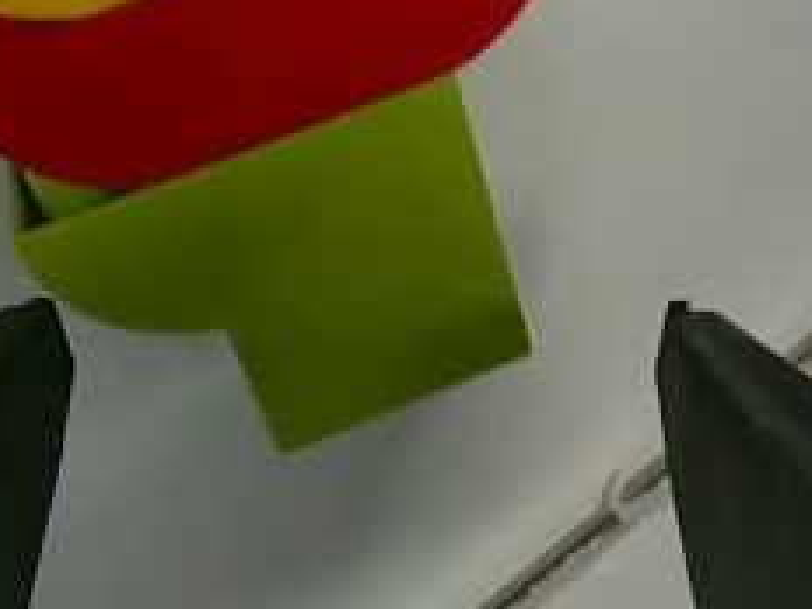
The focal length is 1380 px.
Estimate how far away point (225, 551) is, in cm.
19.9
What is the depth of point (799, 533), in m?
0.097
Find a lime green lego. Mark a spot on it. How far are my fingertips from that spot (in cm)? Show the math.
Where the fingertips would meet: at (357, 333), depth ≈ 14.9 cm
Lime green lego: at (341, 246), depth ≈ 14.5 cm
Forward = object depth − fingertip depth = 14.5 − 14.9 = -0.4 cm
Right of the fingertips ≈ -0.1 cm
Down from the fingertips ≈ -1.0 cm
Straight-line distance = √(forward² + right² + down²) = √((-0.4)² + (-0.1)² + (-1.0)²) = 1.1 cm
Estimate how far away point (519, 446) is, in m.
0.206
